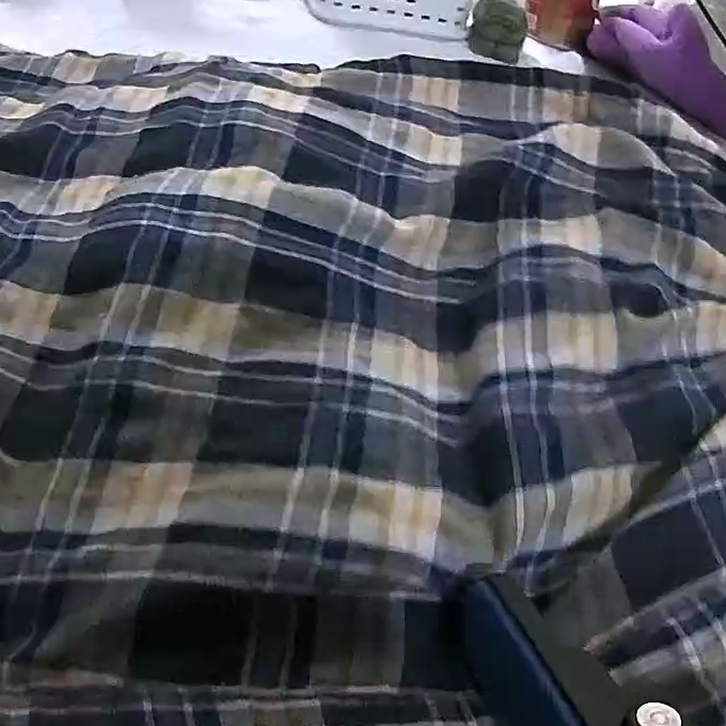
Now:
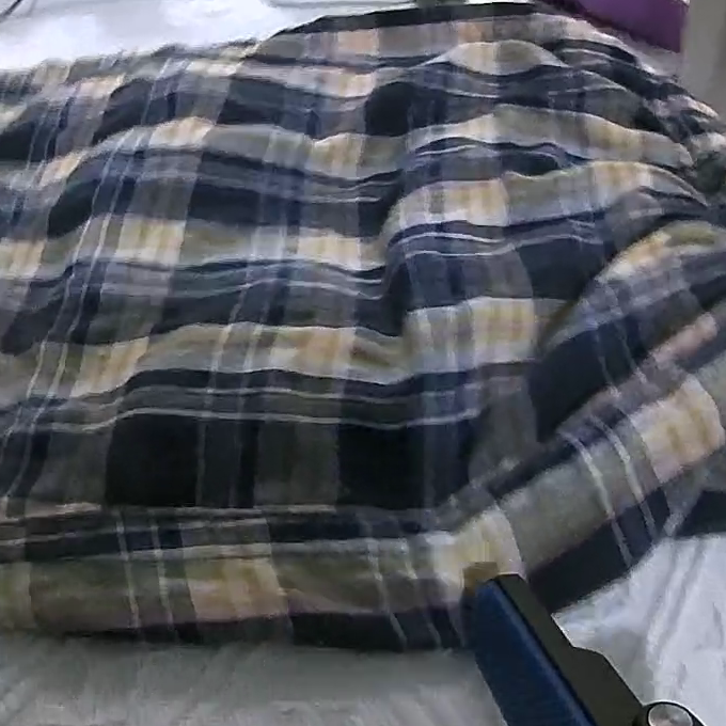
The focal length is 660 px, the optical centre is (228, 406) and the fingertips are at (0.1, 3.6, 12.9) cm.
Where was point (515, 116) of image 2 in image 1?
[620, 226]
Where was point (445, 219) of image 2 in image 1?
[549, 363]
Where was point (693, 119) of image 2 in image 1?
out of view
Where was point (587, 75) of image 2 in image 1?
[694, 188]
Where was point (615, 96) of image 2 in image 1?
[724, 223]
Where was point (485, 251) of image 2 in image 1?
[588, 405]
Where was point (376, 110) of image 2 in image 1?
[466, 190]
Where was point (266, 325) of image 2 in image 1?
[337, 469]
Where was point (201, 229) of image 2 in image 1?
[258, 315]
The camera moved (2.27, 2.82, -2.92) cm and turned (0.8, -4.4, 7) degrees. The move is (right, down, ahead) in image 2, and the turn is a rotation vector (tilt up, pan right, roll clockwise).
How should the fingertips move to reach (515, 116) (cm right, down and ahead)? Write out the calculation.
Same point in image 1: (620, 226)
Lens distortion: too large to triangulate
Depth by eye ~ 17.1 cm
Right of the camera ~ 8.6 cm
Down from the camera ~ -8.7 cm
From the fingertips = (right, down, depth) - fingertips = (8.6, -8.7, 17.1) - (0.1, 3.6, 12.9) = (8.5, -12.3, 4.2) cm
Would closing now pinch that exact spot? no
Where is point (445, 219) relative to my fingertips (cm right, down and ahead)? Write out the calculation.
Same point in image 1: (549, 363)
Lens distortion: significant, but it mostly cancels in the depth
Corrected for the turn = (549, 363) rotated by (-0.8, 4.4, -7) degrees = (606, 327)
Shift in x = 606 - 445 = 161 px
Pixels from centre = 606 - 228 = 378 px
Depth = (focal length * move right - pixels from centre * move ahead) / shift = (660 * 2.27 - 378 * (-2.92)) / 161 = (1498.2 - (-1103.76)) / 161 = 2601.96 / 161 = 16.2 cm
Right of the camera ~ 5.7 cm
Down from the camera ~ -4.9 cm
From the fingertips = (right, down, depth) - fingertips = (5.7, -4.9, 16.2) - (0.1, 3.6, 12.9) = (5.6, -8.5, 3.3) cm
Would closing now pinch that exact spot? no
